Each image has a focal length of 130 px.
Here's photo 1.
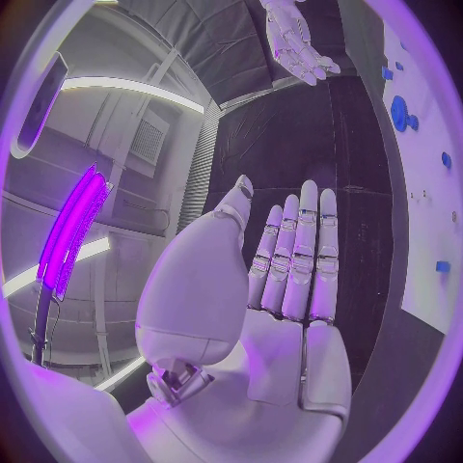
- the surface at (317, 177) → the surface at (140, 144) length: 2144 millimeters.
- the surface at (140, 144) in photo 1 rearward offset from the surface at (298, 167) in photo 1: 733 millimeters.
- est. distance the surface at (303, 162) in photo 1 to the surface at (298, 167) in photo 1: 39 millimeters.
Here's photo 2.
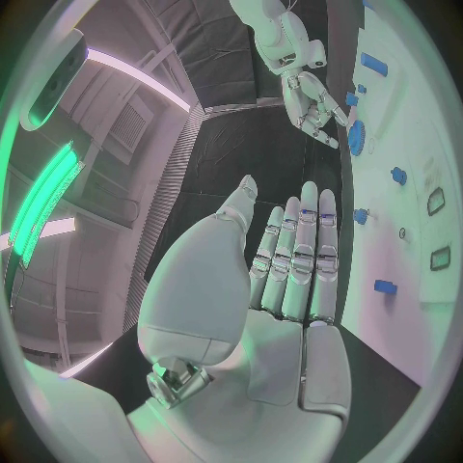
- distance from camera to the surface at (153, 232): 1238 millimeters.
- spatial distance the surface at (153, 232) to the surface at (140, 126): 1482 millimeters.
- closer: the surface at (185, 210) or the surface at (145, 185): The surface at (185, 210).
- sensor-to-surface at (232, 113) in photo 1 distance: 1149 millimeters.
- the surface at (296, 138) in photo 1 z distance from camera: 712 millimeters.
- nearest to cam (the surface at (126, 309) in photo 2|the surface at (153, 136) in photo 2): The surface at (126, 309) in photo 2.
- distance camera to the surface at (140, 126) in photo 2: 1470 millimeters.
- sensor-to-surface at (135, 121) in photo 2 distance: 1364 millimeters.
